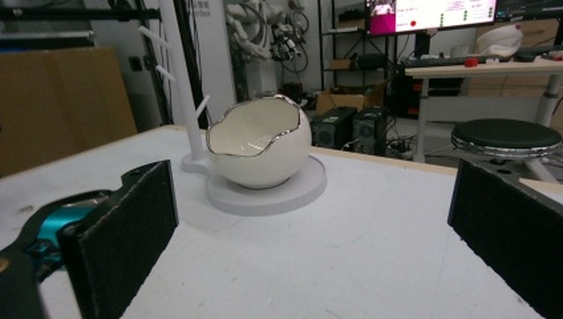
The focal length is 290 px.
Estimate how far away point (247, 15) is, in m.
2.862
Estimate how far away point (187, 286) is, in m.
0.246
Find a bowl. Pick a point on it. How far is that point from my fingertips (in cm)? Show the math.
Where the fingertips would meet: at (303, 176), depth ≈ 11.2 cm
Bowl: at (259, 137), depth ≈ 41.2 cm
Ahead = object depth − fingertip depth = 41.2 − 11.2 = 30.0 cm
Right of the fingertips ≈ -3.9 cm
Down from the fingertips ≈ -3.7 cm
Total distance = √(ahead² + right² + down²) = √(30.0² + (-3.9)² + (-3.7)²) = 30.5 cm
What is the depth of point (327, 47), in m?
3.237
